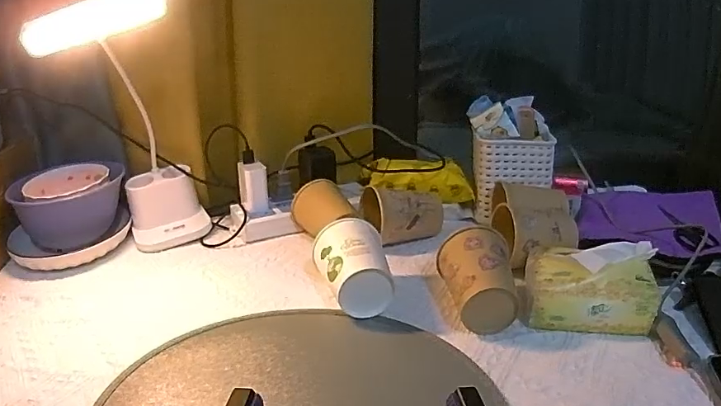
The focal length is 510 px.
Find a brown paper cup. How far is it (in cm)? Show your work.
Location: (473, 257)
Edge pixels: (458, 229), (504, 327)
Size in pixels = sqrt((504 - 458)^2 + (327 - 229)^2) = 108 px
Physical size: about 10.1 cm
Distance from the camera = focal length * physical size / size in pixels = 510 * 10.1 / 108 = 47.7 cm
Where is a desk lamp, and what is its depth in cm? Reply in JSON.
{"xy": [170, 216], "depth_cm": 63.6}
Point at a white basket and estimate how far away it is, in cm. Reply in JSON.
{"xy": [514, 160], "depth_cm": 60.0}
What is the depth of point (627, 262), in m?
0.414
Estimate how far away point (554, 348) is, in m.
0.414
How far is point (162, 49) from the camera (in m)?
0.549
